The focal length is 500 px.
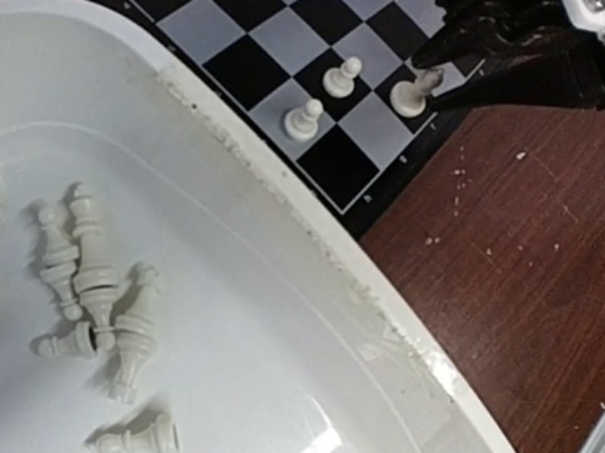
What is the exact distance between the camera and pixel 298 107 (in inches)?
9.26

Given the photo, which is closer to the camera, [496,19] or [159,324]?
[496,19]

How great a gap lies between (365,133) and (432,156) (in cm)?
4.1

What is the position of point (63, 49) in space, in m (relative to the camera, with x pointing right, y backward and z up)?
(-0.081, -0.152, 0.063)

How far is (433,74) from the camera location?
0.26 meters

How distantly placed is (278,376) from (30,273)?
11.7cm

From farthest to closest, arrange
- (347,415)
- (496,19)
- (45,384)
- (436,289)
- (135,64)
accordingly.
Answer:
1. (436,289)
2. (347,415)
3. (45,384)
4. (135,64)
5. (496,19)

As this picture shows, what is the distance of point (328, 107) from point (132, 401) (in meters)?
0.16

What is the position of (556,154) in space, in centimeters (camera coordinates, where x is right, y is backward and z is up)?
(18.2, -32.6, 5.3)

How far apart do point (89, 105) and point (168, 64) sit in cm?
5.3

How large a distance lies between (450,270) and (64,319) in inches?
7.75

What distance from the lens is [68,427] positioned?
0.585 feet

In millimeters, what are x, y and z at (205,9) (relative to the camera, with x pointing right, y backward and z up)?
(-46, -230, 109)

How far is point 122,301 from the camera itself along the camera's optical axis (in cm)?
19.5

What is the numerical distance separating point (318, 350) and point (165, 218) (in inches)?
3.38

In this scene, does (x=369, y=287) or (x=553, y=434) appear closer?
(x=369, y=287)

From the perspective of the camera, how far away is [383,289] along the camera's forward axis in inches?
6.14

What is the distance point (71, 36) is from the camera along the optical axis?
14.7 cm

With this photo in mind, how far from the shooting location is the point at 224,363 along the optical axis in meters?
0.21

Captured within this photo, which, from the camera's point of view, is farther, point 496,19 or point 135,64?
point 135,64

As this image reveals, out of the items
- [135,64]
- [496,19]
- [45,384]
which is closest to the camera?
[496,19]

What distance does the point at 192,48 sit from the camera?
0.730ft

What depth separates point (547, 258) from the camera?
30.0 cm
